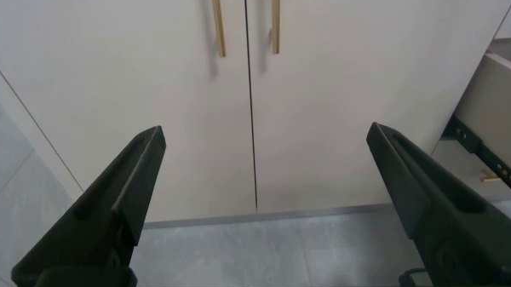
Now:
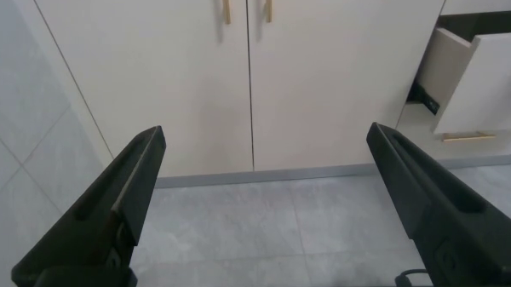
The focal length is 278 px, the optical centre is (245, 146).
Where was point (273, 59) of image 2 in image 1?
[281, 95]
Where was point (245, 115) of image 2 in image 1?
[246, 157]
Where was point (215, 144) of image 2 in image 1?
[212, 187]
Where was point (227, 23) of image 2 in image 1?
[222, 55]
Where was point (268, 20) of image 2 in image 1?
[275, 52]
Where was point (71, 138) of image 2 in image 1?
[33, 192]
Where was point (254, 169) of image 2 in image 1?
[257, 211]
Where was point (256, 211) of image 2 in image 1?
[260, 258]
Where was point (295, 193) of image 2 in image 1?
[305, 234]
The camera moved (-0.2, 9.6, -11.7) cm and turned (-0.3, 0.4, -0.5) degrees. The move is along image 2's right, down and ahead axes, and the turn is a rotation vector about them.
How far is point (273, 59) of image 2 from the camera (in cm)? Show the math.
Match in image 1: (281, 95)
Lens distortion: small
Corrected for the turn = (281, 95) rotated by (0.3, -0.4, 0.5) degrees = (280, 94)
Parallax in y = 94 - 59 = 35 px
Pixels from centre = 94 - 146 = -52 px
Depth = (focal length · move down - pixels from centre · move ahead) / parallax = (278 · 9.6 - (-52) · (-11.7)) / 35 = (2668.8 - 608.4) / 35 = 2060.4 / 35 = 58.9 cm
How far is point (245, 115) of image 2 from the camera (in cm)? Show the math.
Match in image 1: (246, 157)
Lens distortion: small
Corrected for the turn = (246, 157) rotated by (0.3, -0.4, 0.5) degrees = (244, 156)
Parallax in y = 156 - 115 = 41 px
Pixels from centre = 156 - 146 = 10 px
Depth = (focal length · move down - pixels from centre · move ahead) / parallax = (278 · 9.6 - 10 · (-11.7)) / 41 = (2668.8 - (-117)) / 41 = 2785.8 / 41 = 67.9 cm
